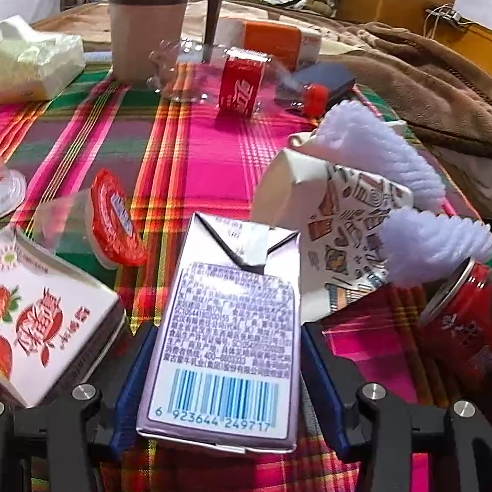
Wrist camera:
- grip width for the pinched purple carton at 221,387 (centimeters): 3.8
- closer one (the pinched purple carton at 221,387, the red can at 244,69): pinched purple carton
